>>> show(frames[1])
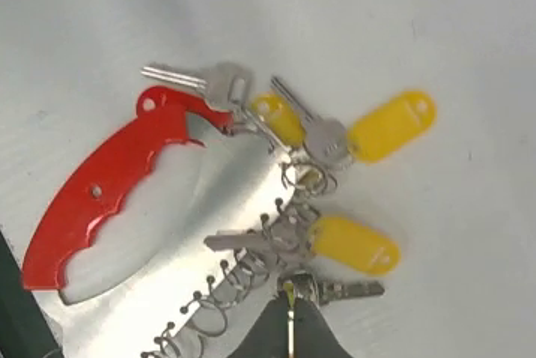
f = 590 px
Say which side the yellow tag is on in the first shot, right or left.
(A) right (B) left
A

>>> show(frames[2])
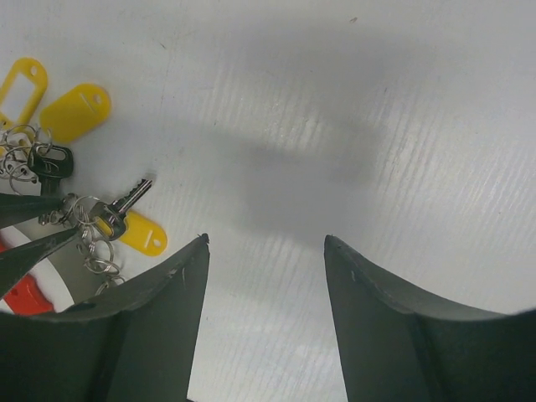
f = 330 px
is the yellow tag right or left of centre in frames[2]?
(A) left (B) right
A

